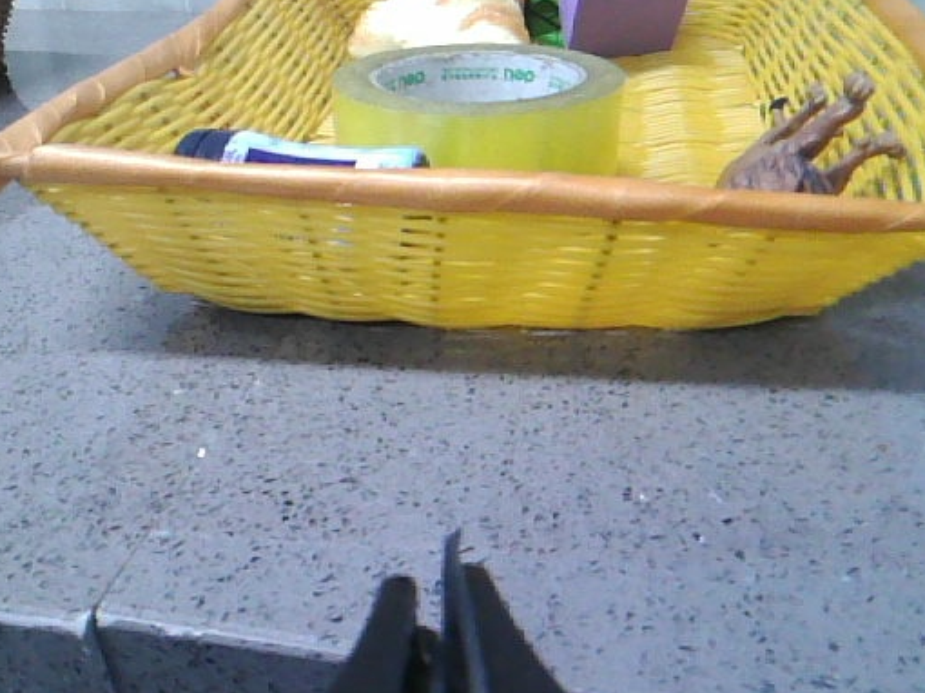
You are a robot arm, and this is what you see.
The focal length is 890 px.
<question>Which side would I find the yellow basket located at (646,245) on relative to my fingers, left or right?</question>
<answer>right</answer>
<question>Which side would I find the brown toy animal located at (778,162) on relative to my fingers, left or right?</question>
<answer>right</answer>
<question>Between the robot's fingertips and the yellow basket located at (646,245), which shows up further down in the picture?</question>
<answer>the robot's fingertips</answer>
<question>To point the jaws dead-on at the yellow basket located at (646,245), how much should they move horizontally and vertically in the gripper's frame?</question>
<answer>right 5.7 cm, up 2.4 cm</answer>
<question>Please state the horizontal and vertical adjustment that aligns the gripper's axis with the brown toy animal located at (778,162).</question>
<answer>right 10.6 cm, up 4.1 cm</answer>
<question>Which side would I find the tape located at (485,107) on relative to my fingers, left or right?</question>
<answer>right</answer>
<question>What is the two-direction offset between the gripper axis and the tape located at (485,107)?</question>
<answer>right 1.7 cm, up 5.6 cm</answer>
